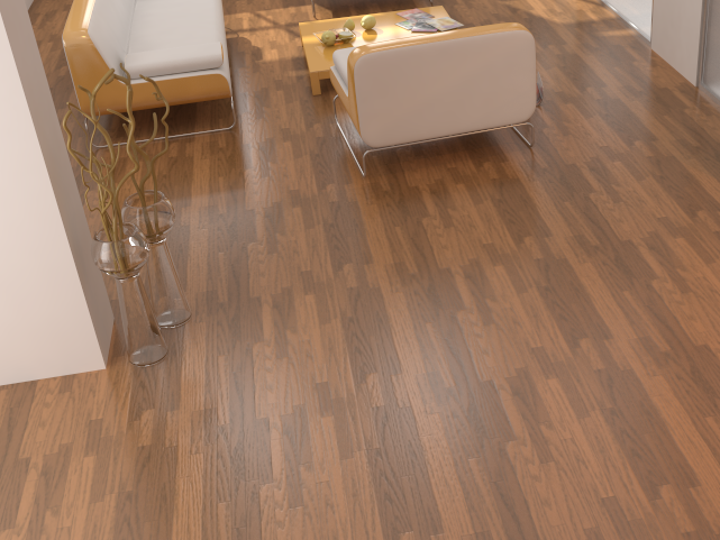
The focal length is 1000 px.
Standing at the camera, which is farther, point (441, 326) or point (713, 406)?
point (441, 326)

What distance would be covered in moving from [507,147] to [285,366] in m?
2.04

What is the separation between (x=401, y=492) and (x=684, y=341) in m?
1.24

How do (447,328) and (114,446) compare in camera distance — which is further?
(447,328)

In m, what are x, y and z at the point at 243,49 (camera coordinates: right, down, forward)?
(-0.80, -1.51, 6.93)

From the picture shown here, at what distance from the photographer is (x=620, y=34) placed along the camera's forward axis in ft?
21.3

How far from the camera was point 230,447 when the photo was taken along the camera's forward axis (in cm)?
337

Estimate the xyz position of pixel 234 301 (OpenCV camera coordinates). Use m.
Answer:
(-0.52, 0.13, 4.15)

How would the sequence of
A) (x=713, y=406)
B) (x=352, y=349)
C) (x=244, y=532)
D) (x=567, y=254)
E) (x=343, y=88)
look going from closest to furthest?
(x=244, y=532) < (x=713, y=406) < (x=352, y=349) < (x=567, y=254) < (x=343, y=88)

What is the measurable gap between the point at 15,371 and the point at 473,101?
245 centimetres

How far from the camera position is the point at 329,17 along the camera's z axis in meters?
7.39

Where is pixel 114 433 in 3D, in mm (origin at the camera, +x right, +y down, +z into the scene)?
(-844, 565, 3499)

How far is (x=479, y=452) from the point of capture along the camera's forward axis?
320 centimetres

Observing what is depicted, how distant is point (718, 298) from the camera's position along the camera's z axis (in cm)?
380

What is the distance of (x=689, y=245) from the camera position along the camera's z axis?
415cm

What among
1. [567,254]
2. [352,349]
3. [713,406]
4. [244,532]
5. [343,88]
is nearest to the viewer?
[244,532]

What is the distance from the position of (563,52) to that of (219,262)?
3002 millimetres

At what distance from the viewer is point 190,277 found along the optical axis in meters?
4.35

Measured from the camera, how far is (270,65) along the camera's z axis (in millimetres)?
6601

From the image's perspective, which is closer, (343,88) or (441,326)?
(441,326)

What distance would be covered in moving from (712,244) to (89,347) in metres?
2.56

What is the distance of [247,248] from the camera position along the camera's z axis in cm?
452

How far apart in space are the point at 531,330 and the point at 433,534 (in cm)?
108
